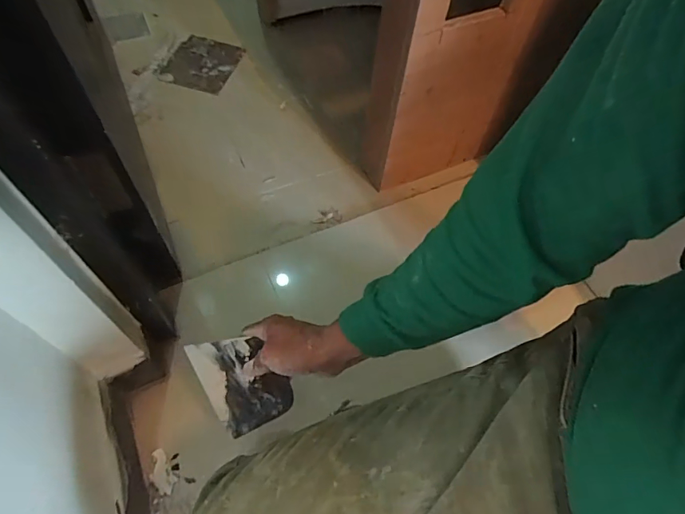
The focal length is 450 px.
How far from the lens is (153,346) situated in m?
0.69

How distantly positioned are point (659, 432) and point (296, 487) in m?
0.24

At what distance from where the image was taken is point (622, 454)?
10.04 inches

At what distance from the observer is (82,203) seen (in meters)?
0.47

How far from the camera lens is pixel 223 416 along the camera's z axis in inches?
22.32

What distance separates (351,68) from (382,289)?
3.494 feet

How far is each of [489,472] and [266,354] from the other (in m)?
0.26

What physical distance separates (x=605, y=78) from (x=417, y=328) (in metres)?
0.26

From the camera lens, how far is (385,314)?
0.44m

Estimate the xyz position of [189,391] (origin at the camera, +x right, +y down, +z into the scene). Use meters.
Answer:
(-0.236, 0.207, 0.694)

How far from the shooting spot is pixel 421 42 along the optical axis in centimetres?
62.1

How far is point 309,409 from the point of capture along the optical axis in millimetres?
664

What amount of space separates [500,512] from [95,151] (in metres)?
0.52

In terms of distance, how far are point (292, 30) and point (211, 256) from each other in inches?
28.12

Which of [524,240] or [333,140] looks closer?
[524,240]

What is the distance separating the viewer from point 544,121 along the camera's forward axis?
287 millimetres

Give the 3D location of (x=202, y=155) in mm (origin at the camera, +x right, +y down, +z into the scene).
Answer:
(-289, -210, 930)

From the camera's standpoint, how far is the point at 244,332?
1.752 ft

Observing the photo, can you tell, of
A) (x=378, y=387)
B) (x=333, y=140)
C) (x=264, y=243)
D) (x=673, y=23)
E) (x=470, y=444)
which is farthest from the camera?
(x=333, y=140)

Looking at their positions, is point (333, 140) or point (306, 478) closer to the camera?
point (306, 478)

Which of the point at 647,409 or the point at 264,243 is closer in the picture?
the point at 647,409

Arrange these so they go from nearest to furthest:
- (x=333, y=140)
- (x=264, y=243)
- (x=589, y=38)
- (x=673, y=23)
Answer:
1. (x=673, y=23)
2. (x=589, y=38)
3. (x=264, y=243)
4. (x=333, y=140)

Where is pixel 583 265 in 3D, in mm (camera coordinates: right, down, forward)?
(186, 6, 347)
